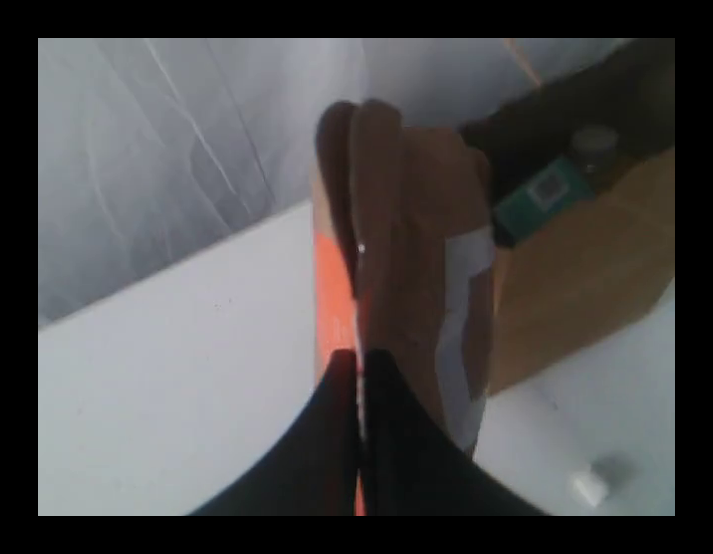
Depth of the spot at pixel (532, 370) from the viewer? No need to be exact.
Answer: 47cm
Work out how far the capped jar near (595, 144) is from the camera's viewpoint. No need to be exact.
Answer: 42cm
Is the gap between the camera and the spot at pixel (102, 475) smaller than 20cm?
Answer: no
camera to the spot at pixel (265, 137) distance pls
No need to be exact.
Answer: 66cm
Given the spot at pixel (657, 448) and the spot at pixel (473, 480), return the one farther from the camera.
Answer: the spot at pixel (657, 448)
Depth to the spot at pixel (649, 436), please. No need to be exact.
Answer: 46cm
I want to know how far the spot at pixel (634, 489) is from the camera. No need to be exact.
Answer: 44cm
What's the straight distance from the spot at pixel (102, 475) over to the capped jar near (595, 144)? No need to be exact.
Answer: 56cm
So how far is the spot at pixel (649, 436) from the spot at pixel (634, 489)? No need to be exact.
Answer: 5cm
